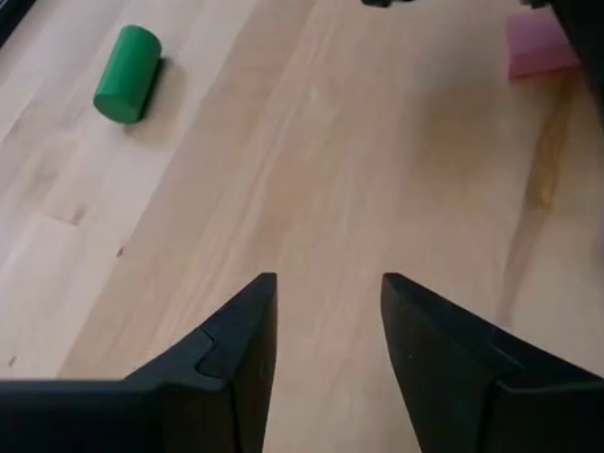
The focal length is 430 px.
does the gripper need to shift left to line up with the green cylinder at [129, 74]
yes

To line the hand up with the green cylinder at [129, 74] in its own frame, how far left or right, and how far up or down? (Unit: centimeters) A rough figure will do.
left 11 cm, up 5 cm

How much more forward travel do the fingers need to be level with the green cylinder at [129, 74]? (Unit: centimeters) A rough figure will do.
20 cm

